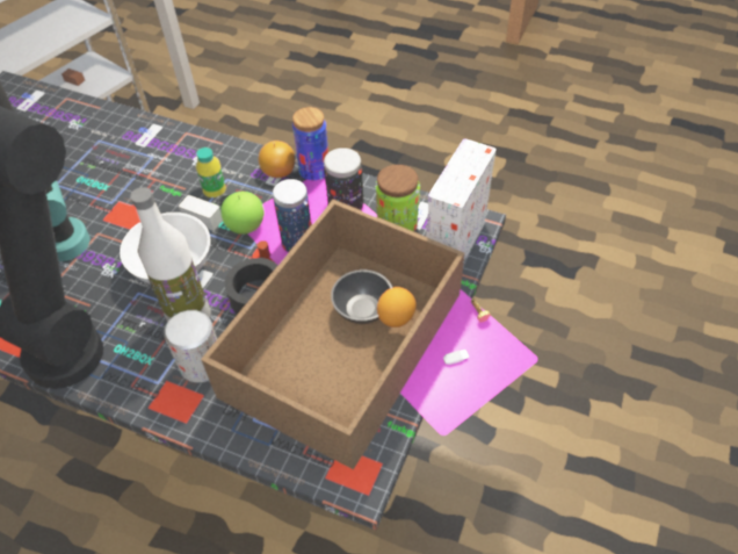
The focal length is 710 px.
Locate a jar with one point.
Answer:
(398, 196)

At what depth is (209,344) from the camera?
3.707ft

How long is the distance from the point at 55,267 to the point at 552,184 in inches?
71.44

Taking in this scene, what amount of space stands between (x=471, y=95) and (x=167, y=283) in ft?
6.36

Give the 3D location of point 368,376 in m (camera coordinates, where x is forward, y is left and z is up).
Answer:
(1.183, 0.001, -0.166)

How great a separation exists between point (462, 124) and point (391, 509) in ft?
4.92

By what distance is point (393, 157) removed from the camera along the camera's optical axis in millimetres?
2582

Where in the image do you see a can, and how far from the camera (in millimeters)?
(190,343), 1108 millimeters

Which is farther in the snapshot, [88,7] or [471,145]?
[88,7]

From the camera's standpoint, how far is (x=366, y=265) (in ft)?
4.37

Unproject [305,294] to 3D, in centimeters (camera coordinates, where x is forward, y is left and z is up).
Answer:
(129.3, 11.4, -3.2)

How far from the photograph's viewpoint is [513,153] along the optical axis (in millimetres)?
2578

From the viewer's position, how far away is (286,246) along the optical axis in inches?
52.82

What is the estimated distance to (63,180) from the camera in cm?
149.7

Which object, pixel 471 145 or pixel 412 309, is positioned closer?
pixel 412 309

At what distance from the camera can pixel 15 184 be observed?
938mm

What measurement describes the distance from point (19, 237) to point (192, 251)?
1.244 feet

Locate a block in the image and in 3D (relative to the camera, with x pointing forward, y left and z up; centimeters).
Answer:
(202, 211), at (137.8, 31.9, 12.5)

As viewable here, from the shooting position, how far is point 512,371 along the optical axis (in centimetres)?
118.5

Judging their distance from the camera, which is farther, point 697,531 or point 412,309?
point 697,531
